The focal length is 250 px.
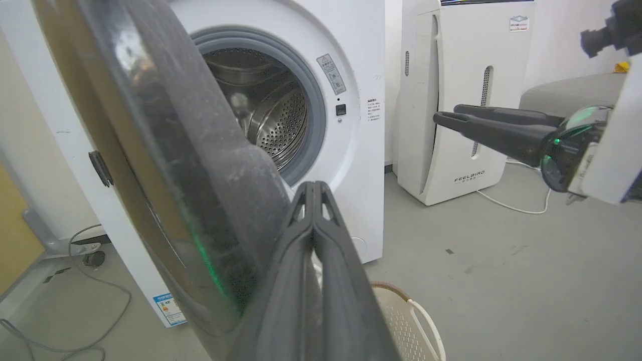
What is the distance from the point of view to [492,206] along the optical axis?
914mm

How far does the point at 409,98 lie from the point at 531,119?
74.5cm

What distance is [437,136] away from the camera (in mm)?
817

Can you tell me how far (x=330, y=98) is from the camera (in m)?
0.502

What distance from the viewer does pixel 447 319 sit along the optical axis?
569 mm

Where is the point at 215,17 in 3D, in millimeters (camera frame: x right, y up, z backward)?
(-167, 259, -391)

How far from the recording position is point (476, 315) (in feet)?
1.865

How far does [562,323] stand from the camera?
0.521 metres

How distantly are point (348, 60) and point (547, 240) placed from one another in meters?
0.839

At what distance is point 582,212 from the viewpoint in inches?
32.44

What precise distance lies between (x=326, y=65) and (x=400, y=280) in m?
0.592

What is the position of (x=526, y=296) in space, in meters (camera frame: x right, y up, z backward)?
(0.529, -0.307, -0.590)

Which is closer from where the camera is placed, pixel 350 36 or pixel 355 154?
pixel 350 36

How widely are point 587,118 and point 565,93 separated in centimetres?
131.3

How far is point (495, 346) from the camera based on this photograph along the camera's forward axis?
0.500m

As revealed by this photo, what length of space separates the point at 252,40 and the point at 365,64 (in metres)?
0.217

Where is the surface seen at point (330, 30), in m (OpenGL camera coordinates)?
(0.022, 0.261, -0.434)

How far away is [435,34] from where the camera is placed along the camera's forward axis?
2.250 ft

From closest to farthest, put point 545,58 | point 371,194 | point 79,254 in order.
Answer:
1. point 371,194
2. point 79,254
3. point 545,58

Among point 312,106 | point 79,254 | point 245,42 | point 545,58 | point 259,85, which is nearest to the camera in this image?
point 245,42

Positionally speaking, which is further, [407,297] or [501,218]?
[501,218]

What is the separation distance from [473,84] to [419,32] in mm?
234

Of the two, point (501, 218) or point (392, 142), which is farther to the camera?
point (392, 142)
